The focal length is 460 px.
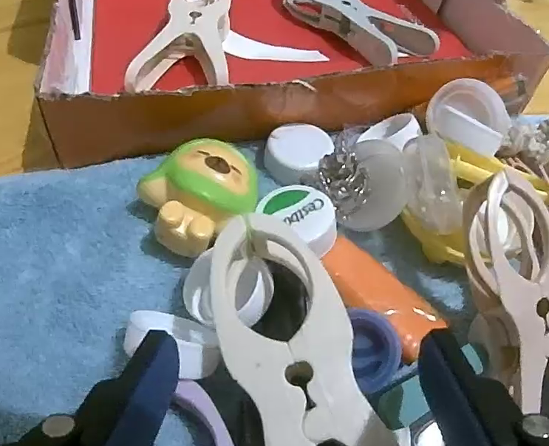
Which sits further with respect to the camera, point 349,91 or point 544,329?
point 349,91

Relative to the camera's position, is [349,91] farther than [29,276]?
Yes

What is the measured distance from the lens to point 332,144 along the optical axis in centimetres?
19.8

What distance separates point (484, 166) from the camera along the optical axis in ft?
0.578

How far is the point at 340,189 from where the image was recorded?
179mm

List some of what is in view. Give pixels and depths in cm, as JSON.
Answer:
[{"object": "cardboard box", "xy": [283, 105], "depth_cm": 19.0}, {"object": "cream clip", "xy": [298, 371], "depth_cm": 11.4}]

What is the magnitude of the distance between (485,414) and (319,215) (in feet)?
0.331

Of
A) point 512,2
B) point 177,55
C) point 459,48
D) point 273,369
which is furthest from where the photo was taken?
point 512,2

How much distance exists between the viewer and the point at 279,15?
27.8 centimetres

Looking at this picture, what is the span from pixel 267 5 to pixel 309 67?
0.074 meters

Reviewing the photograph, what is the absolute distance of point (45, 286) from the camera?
159 mm

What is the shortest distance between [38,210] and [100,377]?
77 mm

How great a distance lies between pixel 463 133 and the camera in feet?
0.606

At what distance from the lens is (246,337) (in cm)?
11.7

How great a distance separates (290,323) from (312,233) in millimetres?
32

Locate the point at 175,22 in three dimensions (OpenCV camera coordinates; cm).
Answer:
(-5.5, -10.8, 22.6)

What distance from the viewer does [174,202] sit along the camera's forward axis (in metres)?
0.160

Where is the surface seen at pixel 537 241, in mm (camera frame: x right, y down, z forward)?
(100, 8, 153)
